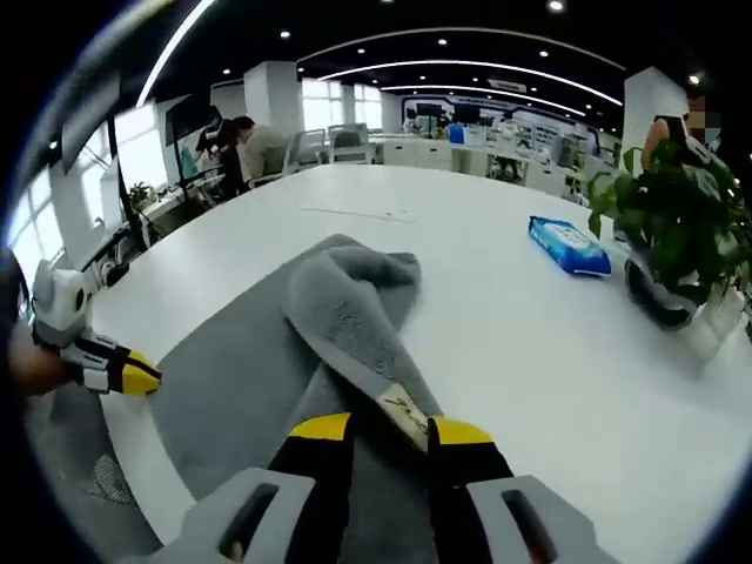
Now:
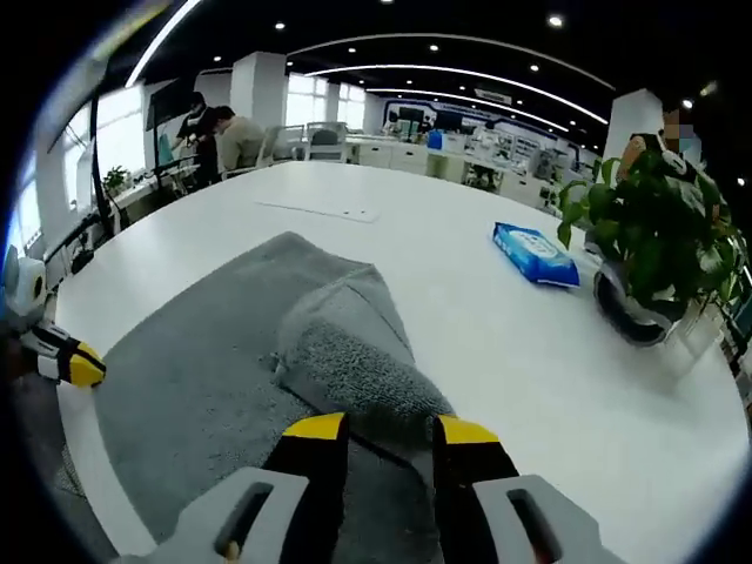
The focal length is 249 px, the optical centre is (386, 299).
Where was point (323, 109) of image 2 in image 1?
[341, 112]
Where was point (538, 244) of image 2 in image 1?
[572, 236]
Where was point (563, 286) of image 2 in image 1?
[597, 275]
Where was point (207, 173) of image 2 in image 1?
[233, 182]
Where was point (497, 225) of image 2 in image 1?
[532, 218]
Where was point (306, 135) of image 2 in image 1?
[328, 139]
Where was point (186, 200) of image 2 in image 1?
[219, 209]
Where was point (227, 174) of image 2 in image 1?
[254, 182]
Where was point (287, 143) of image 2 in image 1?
[309, 148]
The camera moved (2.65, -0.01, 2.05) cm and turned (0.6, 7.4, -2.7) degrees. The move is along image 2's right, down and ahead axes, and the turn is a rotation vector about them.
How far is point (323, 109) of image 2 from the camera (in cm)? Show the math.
Same point in image 1: (341, 112)
Lens distortion: too large to triangulate
Estimated depth ≈ 436.0 cm
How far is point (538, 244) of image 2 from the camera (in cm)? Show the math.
Same point in image 1: (572, 236)
Lens distortion: too large to triangulate
Estimated depth ≈ 36.7 cm
